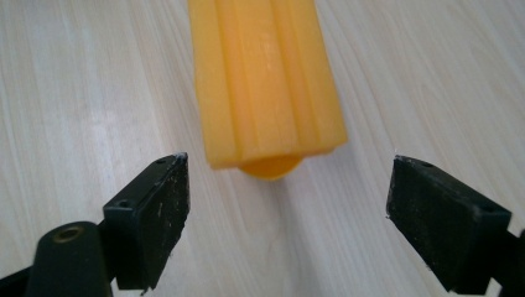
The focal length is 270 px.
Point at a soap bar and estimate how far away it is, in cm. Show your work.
Location: (273, 121)
Opposite edges: (197, 95), (330, 73)
Size in the image = √((330 - 197)² + (95 - 73)²) = 135 px
Actual size ≈ 7.1 cm
Distance = focal length × actual size / size in the image = 270 × 7.1 / 135 = 14.2 cm
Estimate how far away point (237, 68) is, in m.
0.138
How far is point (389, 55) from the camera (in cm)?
25.0
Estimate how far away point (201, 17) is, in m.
0.148
